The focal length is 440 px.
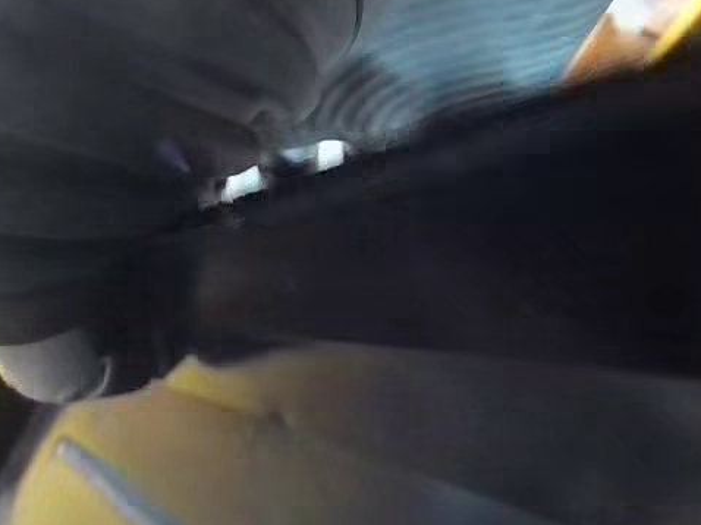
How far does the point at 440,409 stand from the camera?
2.57 inches

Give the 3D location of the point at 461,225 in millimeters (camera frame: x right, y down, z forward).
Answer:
(14, -5, 61)

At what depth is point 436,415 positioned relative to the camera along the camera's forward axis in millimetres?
68

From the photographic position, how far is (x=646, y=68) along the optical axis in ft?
0.178

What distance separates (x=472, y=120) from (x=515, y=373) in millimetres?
32

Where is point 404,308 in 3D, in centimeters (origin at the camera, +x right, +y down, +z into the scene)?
(0.7, 0.7, 6.2)

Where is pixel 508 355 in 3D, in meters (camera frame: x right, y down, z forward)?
(0.020, 0.012, 0.058)

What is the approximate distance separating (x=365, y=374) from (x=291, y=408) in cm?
1.9

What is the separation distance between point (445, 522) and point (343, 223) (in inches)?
2.44

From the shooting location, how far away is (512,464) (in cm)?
5.5

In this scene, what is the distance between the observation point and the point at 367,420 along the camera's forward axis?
3.14 inches

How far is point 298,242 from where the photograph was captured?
2.79 inches

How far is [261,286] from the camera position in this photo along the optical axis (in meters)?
0.073

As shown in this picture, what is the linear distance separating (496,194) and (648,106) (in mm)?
18

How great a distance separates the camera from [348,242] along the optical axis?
0.219ft

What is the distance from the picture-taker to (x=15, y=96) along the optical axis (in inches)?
1.71

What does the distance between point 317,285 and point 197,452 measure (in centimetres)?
5.4

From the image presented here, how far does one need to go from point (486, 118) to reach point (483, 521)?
52mm
